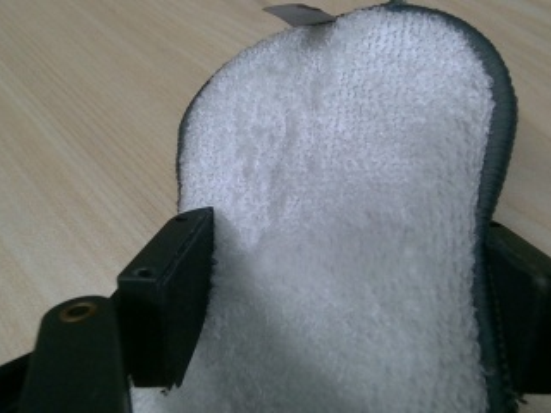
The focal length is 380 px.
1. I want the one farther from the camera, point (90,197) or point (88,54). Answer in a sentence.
Of point (90,197) and point (88,54), the one sitting further away is point (88,54).
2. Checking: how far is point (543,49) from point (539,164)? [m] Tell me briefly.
The distance of point (543,49) from point (539,164) is about 0.047 m.
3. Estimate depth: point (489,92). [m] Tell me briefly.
The photo places point (489,92) at a depth of 0.085 m.
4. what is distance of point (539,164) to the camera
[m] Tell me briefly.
The z-distance from the camera to point (539,164) is 0.113 m.
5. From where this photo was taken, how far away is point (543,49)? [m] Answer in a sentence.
From where the picture was taken, point (543,49) is about 0.128 m away.
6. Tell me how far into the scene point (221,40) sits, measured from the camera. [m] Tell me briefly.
Looking through the camera, point (221,40) is about 0.151 m away.
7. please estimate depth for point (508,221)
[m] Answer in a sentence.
The estimated depth of point (508,221) from the camera is 0.109 m.
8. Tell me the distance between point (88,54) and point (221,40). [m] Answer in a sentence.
The direct distance between point (88,54) and point (221,40) works out to 0.056 m.
